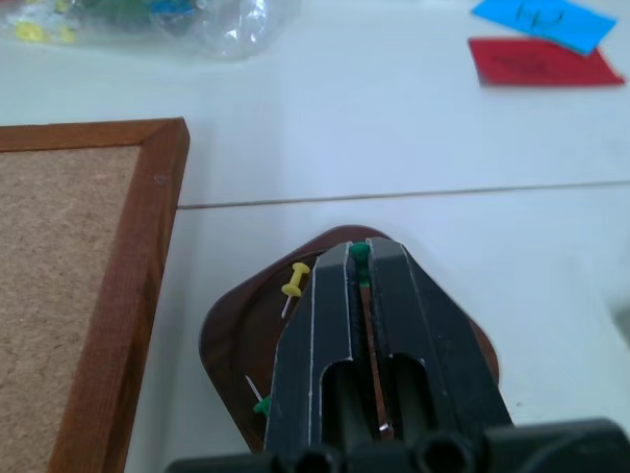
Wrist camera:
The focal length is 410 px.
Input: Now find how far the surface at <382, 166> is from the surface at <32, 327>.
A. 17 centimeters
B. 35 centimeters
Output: A.
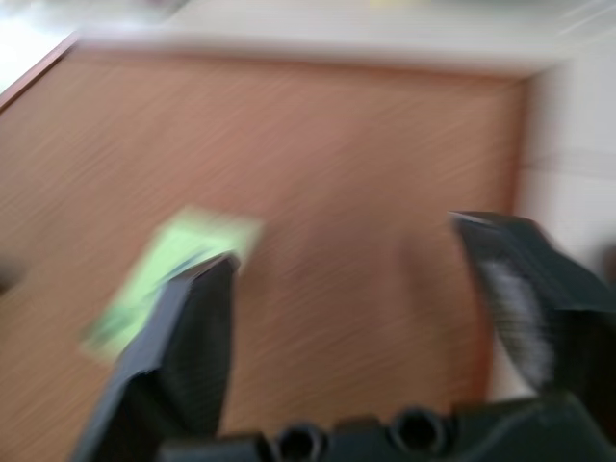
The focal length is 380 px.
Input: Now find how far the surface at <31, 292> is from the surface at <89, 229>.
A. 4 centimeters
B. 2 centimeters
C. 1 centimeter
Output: A.
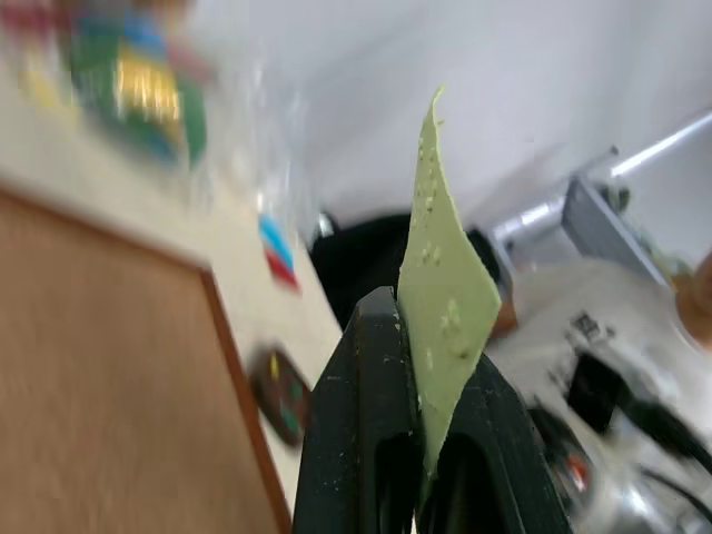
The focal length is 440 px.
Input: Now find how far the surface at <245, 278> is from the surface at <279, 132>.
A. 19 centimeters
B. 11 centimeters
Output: A.
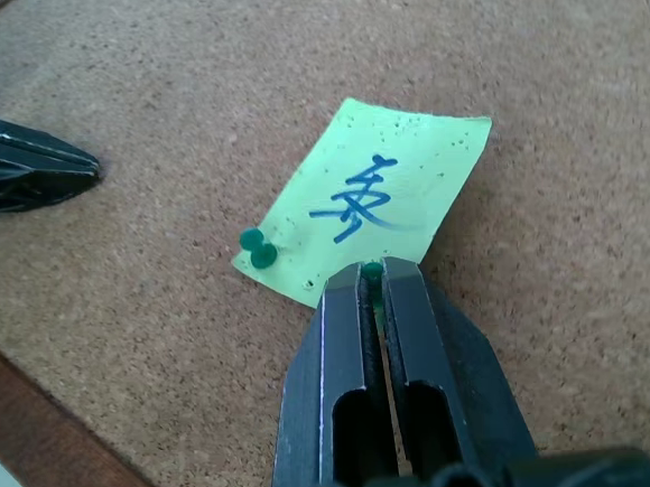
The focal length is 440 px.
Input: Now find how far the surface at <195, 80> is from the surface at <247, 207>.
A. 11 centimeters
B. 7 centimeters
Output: B.
